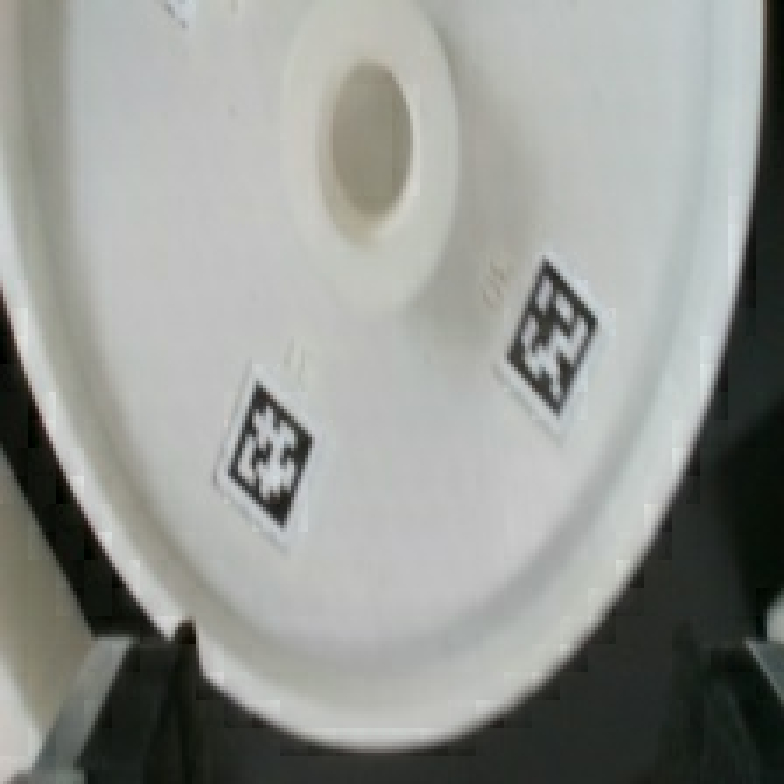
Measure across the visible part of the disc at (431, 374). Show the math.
Real span ≈ 19.5 cm
Opposite edges: (29, 374), (712, 374)
Span in the image = 712 − 29 = 683 px
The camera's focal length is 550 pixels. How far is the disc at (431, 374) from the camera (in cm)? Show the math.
Distance = focal length × real span ÷ span in the image = 550 × 19.5 ÷ 683 = 15.7 cm
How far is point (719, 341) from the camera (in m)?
0.16
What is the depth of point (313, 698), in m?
0.18
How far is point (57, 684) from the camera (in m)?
0.16
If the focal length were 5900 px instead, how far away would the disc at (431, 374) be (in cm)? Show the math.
Distance = focal length × real span ÷ span in the image = 5900 × 19.5 ÷ 683 = 168.4 cm
